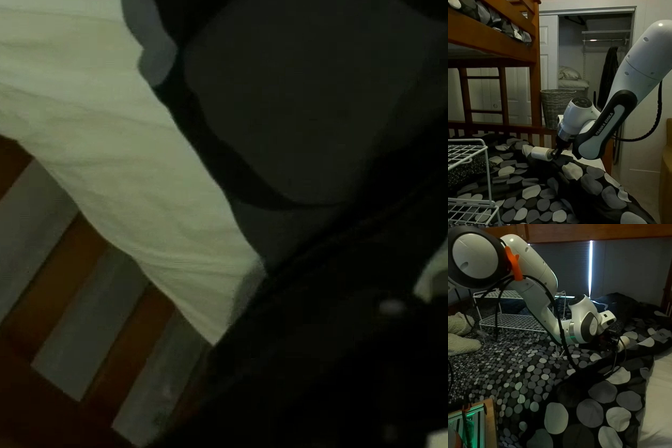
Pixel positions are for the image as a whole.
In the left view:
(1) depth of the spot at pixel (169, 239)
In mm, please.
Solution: 593
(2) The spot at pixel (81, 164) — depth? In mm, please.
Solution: 553
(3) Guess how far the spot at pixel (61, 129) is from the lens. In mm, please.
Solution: 527
